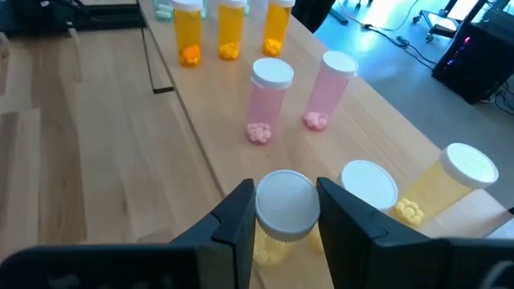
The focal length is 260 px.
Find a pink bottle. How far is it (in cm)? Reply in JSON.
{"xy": [338, 67], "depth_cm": 17.8}
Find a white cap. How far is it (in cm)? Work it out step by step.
Location: (286, 195)
Opposite edges: (287, 170), (287, 241)
Size in the image = 241 - 170 = 71 px
Actual size ≈ 2.6 cm
Depth = focal length · actual size / size in the image = 260 · 2.6 / 71 = 9.5 cm
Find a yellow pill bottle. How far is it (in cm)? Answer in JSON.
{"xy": [463, 172], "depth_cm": 13.5}
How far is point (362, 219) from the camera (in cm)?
7.0
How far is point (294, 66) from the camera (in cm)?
28.5
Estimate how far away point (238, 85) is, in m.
0.248
